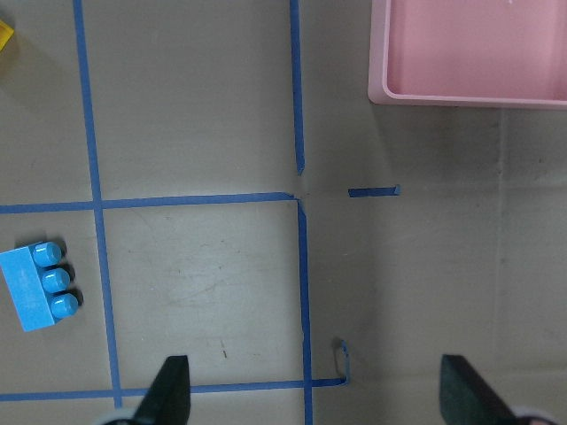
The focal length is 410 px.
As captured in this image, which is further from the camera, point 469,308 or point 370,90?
point 469,308

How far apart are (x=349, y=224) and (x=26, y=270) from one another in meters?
0.376

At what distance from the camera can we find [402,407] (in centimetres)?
52.8

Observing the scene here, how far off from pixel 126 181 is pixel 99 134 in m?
0.062

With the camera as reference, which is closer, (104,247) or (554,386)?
(104,247)

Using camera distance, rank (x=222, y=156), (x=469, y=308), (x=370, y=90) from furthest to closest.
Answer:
1. (x=469, y=308)
2. (x=222, y=156)
3. (x=370, y=90)

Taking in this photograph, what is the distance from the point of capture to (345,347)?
51.6cm

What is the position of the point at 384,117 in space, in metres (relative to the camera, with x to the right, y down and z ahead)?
(0.114, -0.113, 0.478)

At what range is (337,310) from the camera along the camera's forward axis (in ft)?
1.671

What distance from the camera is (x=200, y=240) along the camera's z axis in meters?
0.494

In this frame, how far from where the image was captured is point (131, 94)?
469 millimetres

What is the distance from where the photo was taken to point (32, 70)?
0.462m

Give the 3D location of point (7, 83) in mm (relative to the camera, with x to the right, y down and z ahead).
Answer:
(-315, -148, 464)

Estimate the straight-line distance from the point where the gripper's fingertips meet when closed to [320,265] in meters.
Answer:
0.342

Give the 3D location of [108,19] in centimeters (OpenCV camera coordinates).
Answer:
(-19.7, -21.8, 45.7)

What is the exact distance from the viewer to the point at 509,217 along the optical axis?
0.498 meters

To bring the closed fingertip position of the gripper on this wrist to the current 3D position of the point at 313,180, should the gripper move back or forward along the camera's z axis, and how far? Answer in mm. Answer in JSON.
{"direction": "forward", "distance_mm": 326}

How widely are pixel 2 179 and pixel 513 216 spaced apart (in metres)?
0.609

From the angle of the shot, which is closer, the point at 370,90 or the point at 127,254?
the point at 370,90

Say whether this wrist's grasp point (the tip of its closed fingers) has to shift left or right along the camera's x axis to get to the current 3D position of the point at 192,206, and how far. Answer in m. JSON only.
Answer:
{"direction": "left", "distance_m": 0.123}

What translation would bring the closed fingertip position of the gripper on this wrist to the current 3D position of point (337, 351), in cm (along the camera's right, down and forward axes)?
(5.2, 11.5, 35.6)

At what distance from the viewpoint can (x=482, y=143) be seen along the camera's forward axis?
0.485m

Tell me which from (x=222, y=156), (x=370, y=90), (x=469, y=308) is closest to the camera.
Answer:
(x=370, y=90)

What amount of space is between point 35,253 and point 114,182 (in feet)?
0.385

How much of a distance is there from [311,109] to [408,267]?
22.5cm

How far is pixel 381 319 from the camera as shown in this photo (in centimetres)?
51.2

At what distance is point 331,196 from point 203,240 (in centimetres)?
16.3
